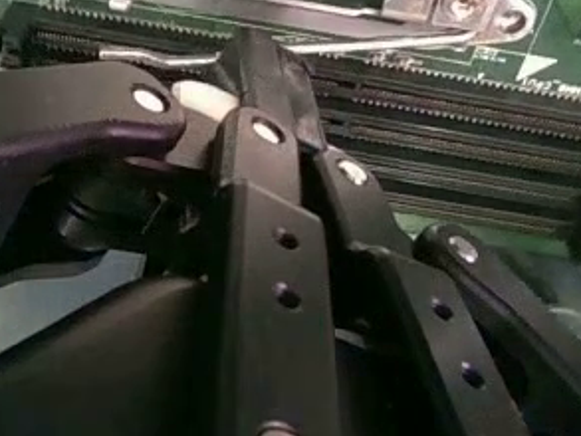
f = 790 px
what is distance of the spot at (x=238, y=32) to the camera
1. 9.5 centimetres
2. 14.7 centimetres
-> 2. 14.7 centimetres
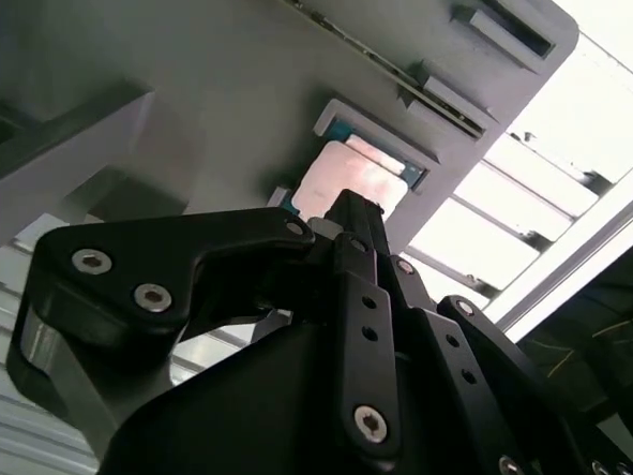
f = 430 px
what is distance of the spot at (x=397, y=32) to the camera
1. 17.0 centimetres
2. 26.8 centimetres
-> 1. 17.0 centimetres
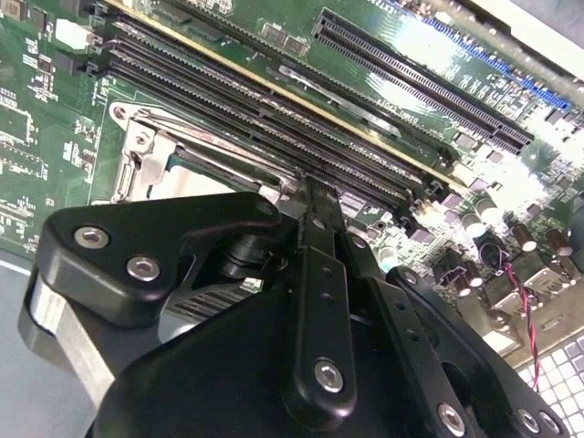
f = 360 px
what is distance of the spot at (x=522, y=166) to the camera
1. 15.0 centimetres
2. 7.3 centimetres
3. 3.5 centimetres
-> 1. 15.0 centimetres
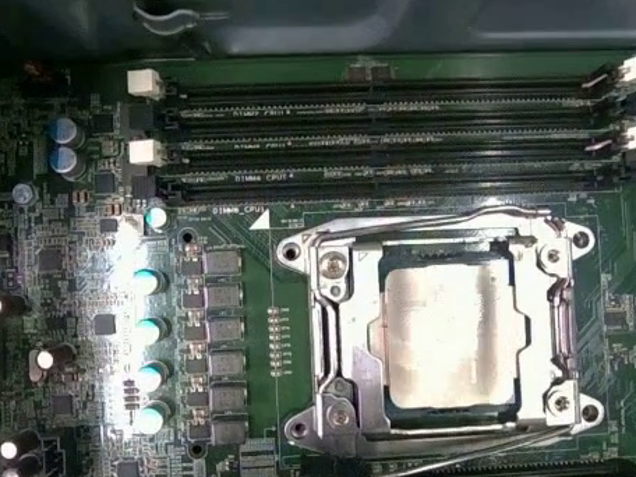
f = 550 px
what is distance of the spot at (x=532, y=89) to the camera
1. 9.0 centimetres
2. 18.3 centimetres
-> 2. 18.3 centimetres
